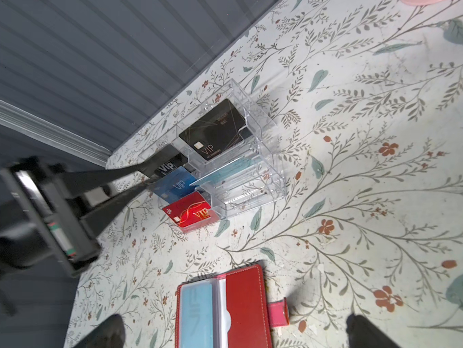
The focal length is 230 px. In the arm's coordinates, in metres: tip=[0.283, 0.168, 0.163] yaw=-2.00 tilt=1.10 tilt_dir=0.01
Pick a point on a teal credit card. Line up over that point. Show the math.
Teal credit card: at (196, 299)
Going straight down, the gripper lands at: (345, 323)
Offset right in the picture ≈ -0.182 m
Offset up in the picture ≈ 0.028 m
Picture right, in the arm's axes = (cos(yaw), sin(yaw)) = (cos(-2.00), sin(-2.00)) = (-0.416, -0.909)
Picture up, in the arm's axes = (-sin(yaw), cos(yaw)) = (0.909, -0.416)
Move = offset right * picture right + offset up * picture up = -0.182 * (-0.416, -0.909) + 0.028 * (0.909, -0.416) = (0.101, 0.154) m
Goal = tip + move = (0.283, 0.168) + (0.101, 0.154) = (0.384, 0.322) m
Distance to move = sqrt(0.101^2 + 0.154^2) = 0.184 m
Already lined up (within 0.02 m)? 0.184 >= 0.02, so no
